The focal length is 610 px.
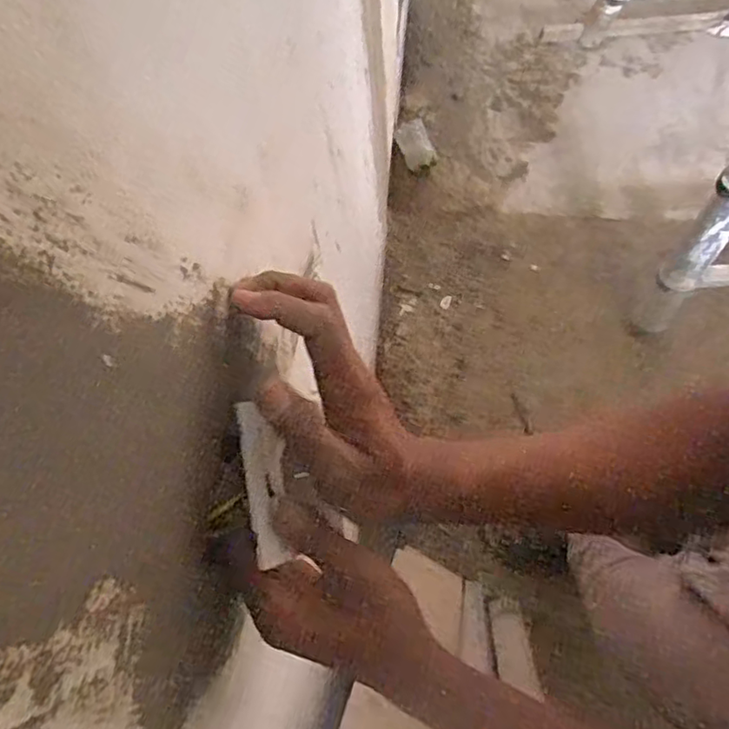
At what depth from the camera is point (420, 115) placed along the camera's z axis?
1.646m

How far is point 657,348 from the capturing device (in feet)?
4.905

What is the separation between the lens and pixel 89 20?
158 millimetres

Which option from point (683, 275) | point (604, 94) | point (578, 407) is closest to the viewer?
point (683, 275)

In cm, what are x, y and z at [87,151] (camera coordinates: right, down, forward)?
(-8.2, -6.2, 16.9)

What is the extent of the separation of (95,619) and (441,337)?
139.2 cm

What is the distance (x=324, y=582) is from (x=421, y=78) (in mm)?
1624

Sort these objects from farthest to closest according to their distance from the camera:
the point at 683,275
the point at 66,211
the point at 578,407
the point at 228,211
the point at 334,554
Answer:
1. the point at 578,407
2. the point at 683,275
3. the point at 334,554
4. the point at 228,211
5. the point at 66,211

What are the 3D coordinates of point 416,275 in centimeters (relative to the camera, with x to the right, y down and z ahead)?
(13.4, -23.7, 158.7)

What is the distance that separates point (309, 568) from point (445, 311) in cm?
128.4

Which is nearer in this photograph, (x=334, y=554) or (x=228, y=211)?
(x=228, y=211)

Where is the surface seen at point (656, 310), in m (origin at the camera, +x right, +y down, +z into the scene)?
(0.693, -0.137, 1.496)

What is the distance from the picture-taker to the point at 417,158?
1630 millimetres

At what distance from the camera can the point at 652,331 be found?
4.913 ft

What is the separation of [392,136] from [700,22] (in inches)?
35.87

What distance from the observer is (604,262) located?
1577 millimetres

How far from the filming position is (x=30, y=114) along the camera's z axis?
0.141 metres

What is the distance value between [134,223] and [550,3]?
1898 millimetres

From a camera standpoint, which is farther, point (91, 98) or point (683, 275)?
point (683, 275)

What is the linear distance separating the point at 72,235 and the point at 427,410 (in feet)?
4.529

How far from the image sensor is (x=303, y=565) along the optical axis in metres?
0.339

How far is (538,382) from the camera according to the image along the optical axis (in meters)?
1.515

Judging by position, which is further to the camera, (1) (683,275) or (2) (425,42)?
(2) (425,42)
